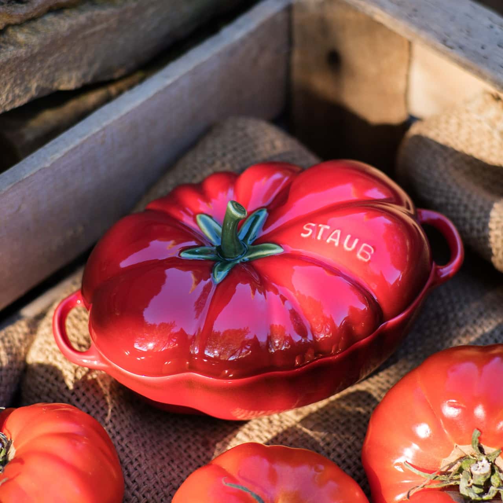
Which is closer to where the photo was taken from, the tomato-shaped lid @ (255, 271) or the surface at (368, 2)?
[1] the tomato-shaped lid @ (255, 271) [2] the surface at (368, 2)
1
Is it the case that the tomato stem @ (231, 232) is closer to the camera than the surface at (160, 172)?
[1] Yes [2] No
1
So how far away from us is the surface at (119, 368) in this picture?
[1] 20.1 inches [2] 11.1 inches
1
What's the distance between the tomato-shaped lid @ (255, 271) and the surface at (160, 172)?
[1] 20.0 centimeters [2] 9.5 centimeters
1
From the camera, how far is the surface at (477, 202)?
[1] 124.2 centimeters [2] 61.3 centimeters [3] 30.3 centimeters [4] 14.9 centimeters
2
